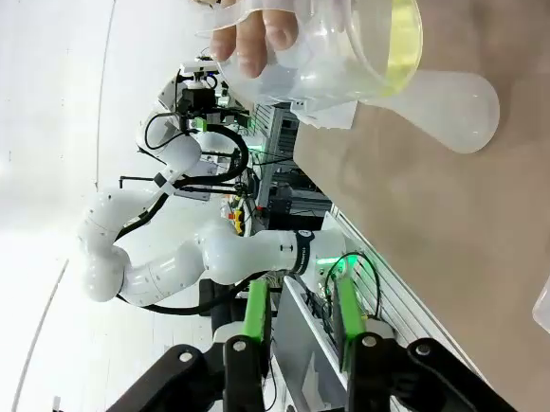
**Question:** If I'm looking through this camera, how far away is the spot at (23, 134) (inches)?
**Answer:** Maybe 144.6 in.

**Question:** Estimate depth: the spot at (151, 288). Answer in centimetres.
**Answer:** Around 83.3 cm.

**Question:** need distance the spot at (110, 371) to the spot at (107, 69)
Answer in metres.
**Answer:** My estimate is 3.430 m.

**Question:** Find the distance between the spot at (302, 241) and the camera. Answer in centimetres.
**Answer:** Roughly 90.5 cm from the viewpoint.

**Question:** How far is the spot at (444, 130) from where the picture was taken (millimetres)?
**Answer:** Somewhere near 349 mm.

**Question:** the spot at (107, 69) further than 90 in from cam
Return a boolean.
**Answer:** true

